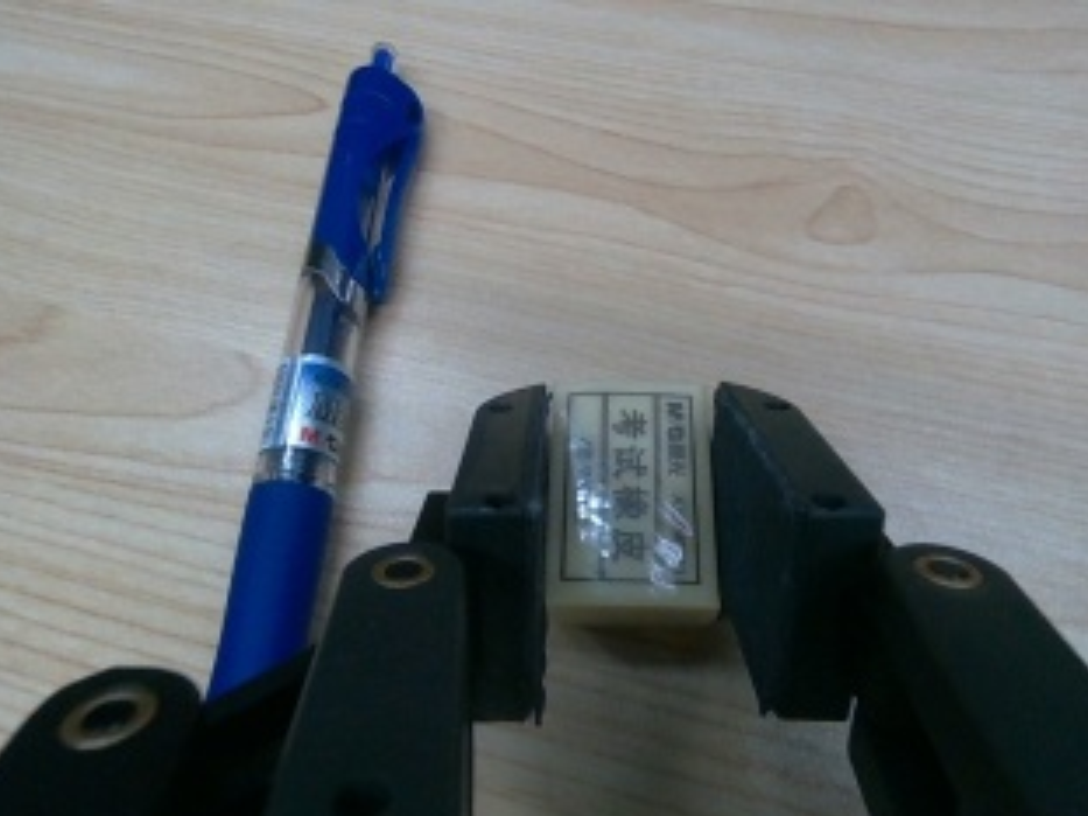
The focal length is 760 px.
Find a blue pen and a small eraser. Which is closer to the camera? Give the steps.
Blue pen: at (379, 131), depth ≈ 13.8 cm
Small eraser: at (631, 520), depth ≈ 8.4 cm
Depths: 8.4 < 13.8
Answer: small eraser
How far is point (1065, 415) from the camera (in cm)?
11.7
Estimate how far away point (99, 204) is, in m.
0.146
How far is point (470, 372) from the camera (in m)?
0.125
